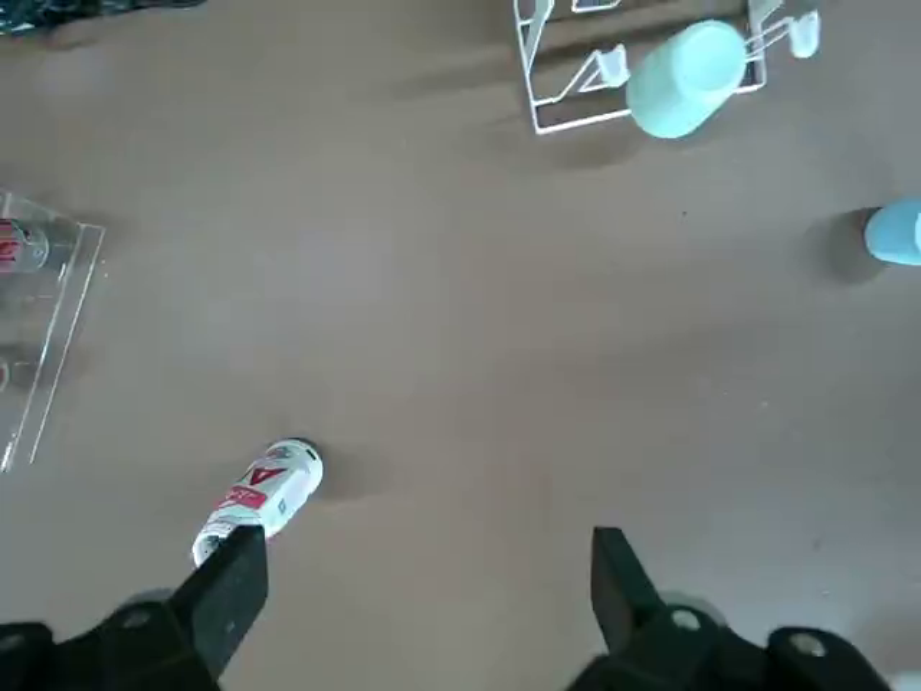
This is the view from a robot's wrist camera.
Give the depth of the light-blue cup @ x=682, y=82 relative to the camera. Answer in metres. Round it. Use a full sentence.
The light-blue cup @ x=682, y=82 appears at a camera distance of 0.40 m.

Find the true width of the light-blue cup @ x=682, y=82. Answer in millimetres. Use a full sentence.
The light-blue cup @ x=682, y=82 is roughly 65 mm across.

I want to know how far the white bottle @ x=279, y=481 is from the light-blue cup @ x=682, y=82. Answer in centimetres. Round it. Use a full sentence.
Between the white bottle @ x=279, y=481 and the light-blue cup @ x=682, y=82, the distance is 47 cm.

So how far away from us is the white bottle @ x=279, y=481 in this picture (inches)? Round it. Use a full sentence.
The white bottle @ x=279, y=481 sits 20 in from the camera.

